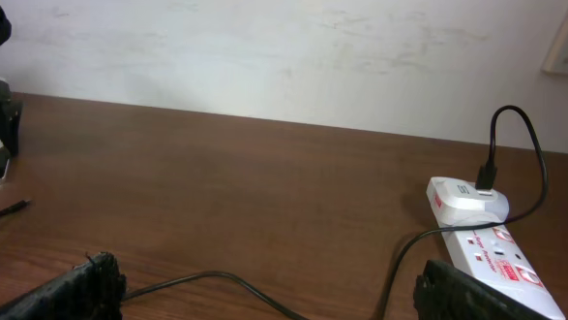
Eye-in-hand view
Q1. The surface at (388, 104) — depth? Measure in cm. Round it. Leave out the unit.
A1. 59

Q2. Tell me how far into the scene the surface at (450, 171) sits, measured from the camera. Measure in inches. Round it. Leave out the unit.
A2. 20

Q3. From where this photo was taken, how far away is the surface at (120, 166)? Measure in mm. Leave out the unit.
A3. 451

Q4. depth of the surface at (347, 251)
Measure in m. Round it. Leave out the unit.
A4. 0.34

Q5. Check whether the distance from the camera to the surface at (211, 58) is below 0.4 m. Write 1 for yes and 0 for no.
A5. 0

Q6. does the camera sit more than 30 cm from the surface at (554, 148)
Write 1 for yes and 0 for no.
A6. 1

